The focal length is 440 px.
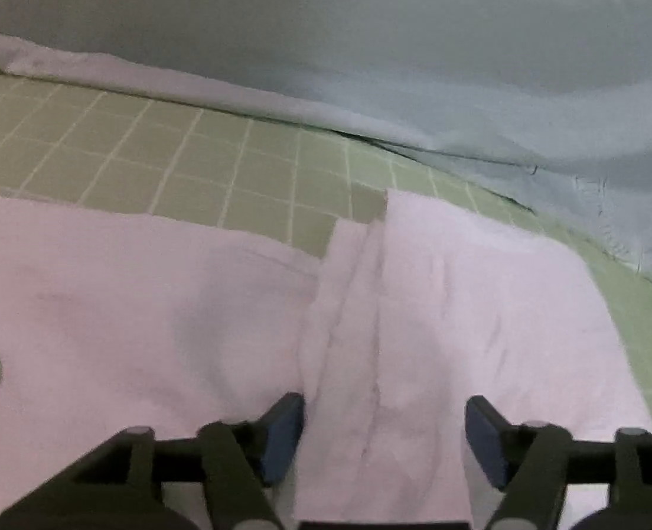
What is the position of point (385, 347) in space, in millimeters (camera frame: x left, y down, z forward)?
(-25, 35, 183)

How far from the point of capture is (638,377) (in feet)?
0.847

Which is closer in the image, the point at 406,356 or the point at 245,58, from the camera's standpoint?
the point at 406,356

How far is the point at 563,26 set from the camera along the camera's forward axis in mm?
276

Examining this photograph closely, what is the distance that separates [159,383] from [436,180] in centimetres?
29.2

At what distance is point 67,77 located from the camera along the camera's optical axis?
0.274 metres

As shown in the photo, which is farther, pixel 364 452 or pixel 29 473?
pixel 364 452

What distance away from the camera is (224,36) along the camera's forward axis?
0.947 ft

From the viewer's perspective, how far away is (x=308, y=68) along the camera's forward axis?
1.026 feet

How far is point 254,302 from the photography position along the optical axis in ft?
0.592

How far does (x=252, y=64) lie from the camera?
0.307 meters

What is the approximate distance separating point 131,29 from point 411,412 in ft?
1.053

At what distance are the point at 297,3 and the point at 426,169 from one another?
0.589ft

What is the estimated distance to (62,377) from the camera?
12.1 centimetres

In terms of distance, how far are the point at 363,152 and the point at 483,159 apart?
12.5cm

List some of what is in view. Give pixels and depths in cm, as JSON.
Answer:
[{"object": "pale blue quilt", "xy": [438, 33], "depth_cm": 29.3}, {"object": "layered fold ridge", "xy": [350, 312], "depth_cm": 19.5}]

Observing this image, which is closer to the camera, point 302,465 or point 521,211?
point 302,465

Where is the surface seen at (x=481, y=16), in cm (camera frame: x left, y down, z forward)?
(-10.9, -19.0, 27.9)
